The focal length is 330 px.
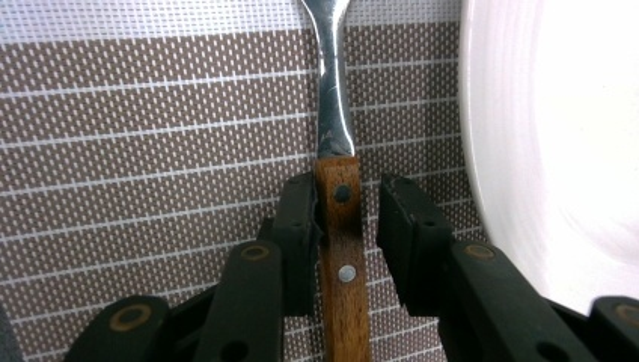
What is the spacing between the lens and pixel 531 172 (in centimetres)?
9.4

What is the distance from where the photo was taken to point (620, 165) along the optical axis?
0.421 feet

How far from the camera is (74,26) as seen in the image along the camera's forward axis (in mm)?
83

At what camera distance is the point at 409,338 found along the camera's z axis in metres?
0.13

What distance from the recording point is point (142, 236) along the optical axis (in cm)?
9.9

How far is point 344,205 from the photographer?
0.09m

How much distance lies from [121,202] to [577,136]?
0.517ft

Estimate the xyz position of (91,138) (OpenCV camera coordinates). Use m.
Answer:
(-0.063, -0.012, 0.090)

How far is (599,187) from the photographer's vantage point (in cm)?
12.6

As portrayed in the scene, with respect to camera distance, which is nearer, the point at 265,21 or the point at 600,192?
the point at 265,21

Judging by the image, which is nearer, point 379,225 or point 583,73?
point 379,225

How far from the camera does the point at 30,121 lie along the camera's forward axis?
0.282 feet

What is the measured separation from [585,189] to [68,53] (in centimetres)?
17.4

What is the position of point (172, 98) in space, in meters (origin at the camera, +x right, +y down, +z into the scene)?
(-0.041, -0.023, 0.092)

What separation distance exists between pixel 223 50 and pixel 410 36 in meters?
0.06

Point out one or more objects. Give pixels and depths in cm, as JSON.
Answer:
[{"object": "mat", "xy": [152, 151], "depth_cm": 9.4}]

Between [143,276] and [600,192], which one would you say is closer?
[143,276]

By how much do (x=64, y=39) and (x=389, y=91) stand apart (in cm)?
9.1
